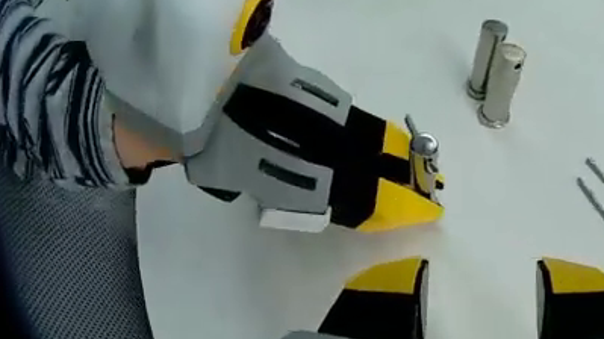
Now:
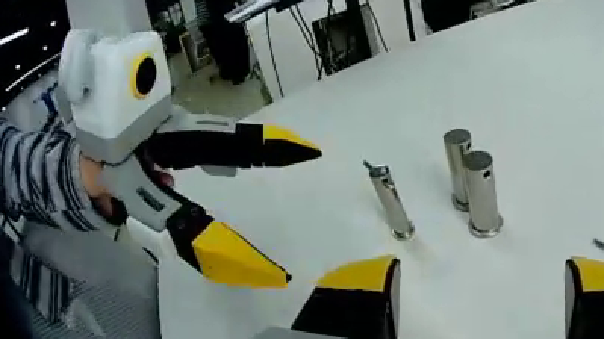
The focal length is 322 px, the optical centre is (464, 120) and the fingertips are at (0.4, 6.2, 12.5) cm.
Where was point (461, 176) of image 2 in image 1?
[485, 64]
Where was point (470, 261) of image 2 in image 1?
[474, 146]
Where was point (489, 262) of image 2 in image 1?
[492, 152]
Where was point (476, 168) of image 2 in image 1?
[509, 59]
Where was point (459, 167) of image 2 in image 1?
[486, 55]
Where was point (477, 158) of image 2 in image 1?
[513, 50]
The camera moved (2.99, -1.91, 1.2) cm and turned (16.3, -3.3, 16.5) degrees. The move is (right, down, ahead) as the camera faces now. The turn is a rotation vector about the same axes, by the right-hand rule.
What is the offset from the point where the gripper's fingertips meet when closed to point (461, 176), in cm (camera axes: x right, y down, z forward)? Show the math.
Same point in image 1: (485, 64)
Lens distortion: small
Without the rotation = (485, 64) rotated by (-16.3, 3.3, -16.5) degrees = (500, 149)
Shift in x = 500 - 461 = 39 px
Pixels from centre = 500 - 464 = 36 px
Depth = (focal length * move right - pixels from centre * move ahead) / shift = (322 * 2.99 - 36 * 1.2) / 39 = (962.78 - 43.2) / 39 = 919.58 / 39 = 23.6 cm
Right of the camera = (x - centre x) * depth / focal length = (461 - 464) * 23.6 / 322 = -0.2 cm
Down from the camera = (y - centre y) * depth / focal length = (176 - 120) * 23.6 / 322 = 4.1 cm
From the fingertips = (right, down, depth) - fingertips = (-0.2, 4.1, 23.6) - (0.4, 6.2, 12.5) = (-0.6, -2.1, 11.1) cm
If I closed now, would that point be between the fingertips? no
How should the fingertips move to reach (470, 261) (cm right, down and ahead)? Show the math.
Same point in image 1: (474, 146)
Lens distortion: small
Without the rotation = (474, 146) rotated by (-16.3, 3.3, -16.5) degrees = (515, 235)
Shift in x = 515 - 470 = 45 px
Pixels from centre = 515 - 464 = 51 px
Depth = (focal length * move right - pixels from centre * move ahead) / shift = (322 * 2.99 - 51 * 1.2) / 45 = (962.78 - 61.2) / 45 = 901.58 / 45 = 20.0 cm
Right of the camera: about 0.4 cm
Down from the camera: about 9.4 cm
From the fingertips = (right, down, depth) - fingertips = (0.4, 9.4, 20.0) - (0.4, 6.2, 12.5) = (0.0, 3.2, 7.5) cm
If I closed now, would that point be between the fingertips? no
